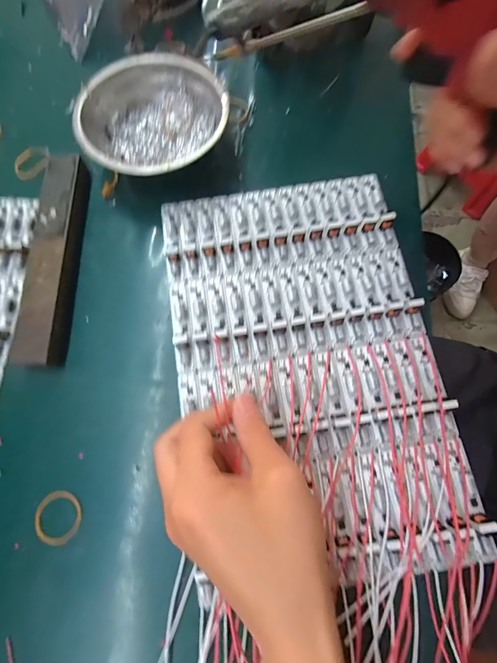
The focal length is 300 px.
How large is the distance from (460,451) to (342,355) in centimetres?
10.3

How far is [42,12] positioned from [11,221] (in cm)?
28.4

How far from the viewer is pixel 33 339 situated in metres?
0.227

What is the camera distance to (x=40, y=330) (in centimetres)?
22.8

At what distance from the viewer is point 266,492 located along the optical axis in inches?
5.43

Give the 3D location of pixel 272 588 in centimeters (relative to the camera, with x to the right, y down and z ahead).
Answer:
(1.0, 10.7, 12.7)

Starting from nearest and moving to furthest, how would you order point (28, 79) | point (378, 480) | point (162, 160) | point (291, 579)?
1. point (291, 579)
2. point (378, 480)
3. point (162, 160)
4. point (28, 79)

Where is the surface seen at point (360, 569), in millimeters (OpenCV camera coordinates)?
(71, 151, 193)

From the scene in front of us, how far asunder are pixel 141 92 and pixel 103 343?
23.9 cm

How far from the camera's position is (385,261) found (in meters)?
0.253

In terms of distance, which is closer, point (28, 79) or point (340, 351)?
point (340, 351)

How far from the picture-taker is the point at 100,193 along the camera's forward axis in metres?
0.278

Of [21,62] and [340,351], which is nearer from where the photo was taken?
[340,351]

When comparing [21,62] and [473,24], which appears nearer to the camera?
[473,24]

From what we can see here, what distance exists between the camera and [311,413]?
0.221 metres

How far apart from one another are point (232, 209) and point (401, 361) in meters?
0.188

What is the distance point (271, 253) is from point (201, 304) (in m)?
0.073

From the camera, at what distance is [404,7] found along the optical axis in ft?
0.466

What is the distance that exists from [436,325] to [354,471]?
950 mm

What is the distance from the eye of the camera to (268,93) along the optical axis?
298mm

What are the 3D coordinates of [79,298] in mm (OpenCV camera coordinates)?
(-140, -27, 253)

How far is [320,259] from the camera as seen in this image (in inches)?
10.09

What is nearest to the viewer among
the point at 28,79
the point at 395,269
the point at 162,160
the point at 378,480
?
the point at 378,480
